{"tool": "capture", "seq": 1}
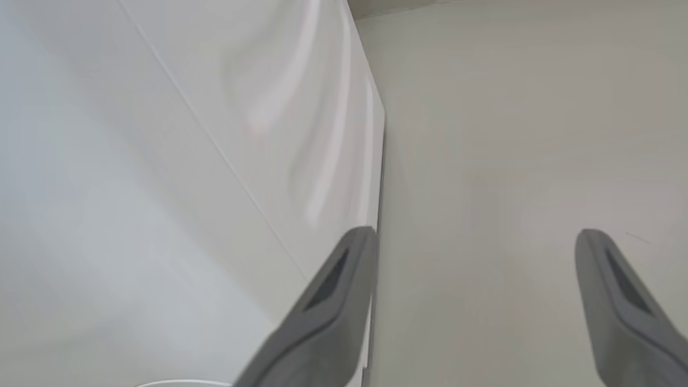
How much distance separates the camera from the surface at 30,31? Estimated at 18.9 centimetres.
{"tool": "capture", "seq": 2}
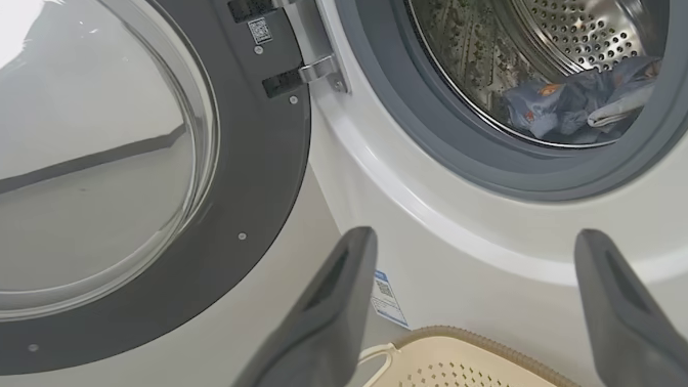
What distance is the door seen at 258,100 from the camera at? That's 49.1 centimetres.
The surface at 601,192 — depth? About 36.2 centimetres from the camera.
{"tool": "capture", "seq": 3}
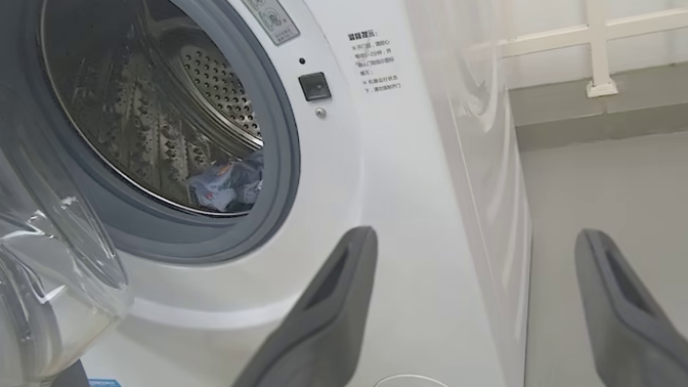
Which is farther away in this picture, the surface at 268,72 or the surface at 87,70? Farther: the surface at 87,70
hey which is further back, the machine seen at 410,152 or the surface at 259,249 The surface at 259,249, by depth.
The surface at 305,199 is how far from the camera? Approximately 48.5 centimetres.
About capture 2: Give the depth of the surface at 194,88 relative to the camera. 46.3 centimetres.
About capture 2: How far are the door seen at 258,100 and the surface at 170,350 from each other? approx 55.8 centimetres
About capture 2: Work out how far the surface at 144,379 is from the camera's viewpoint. Around 85.8 centimetres.
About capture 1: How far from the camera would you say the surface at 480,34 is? Around 81.4 centimetres.
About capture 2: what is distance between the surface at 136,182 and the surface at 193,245 It's about 8.3 centimetres.
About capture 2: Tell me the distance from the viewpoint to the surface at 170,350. About 89.3 centimetres from the camera.
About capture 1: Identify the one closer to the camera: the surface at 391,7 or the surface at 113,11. The surface at 113,11 is nearer the lens.
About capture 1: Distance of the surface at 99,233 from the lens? The surface at 99,233 sits about 25.9 centimetres away.
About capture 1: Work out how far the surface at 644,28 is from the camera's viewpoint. Around 69.7 centimetres.
